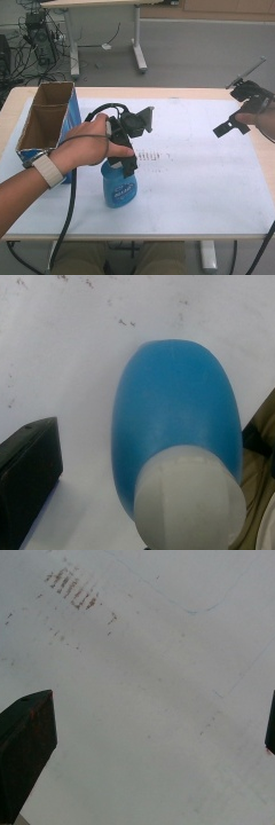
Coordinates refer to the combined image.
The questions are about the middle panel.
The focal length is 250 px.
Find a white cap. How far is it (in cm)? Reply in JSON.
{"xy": [190, 508], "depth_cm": 6.6}
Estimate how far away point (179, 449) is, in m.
0.076
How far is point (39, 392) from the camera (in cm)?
25.6
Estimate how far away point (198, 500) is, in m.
0.067
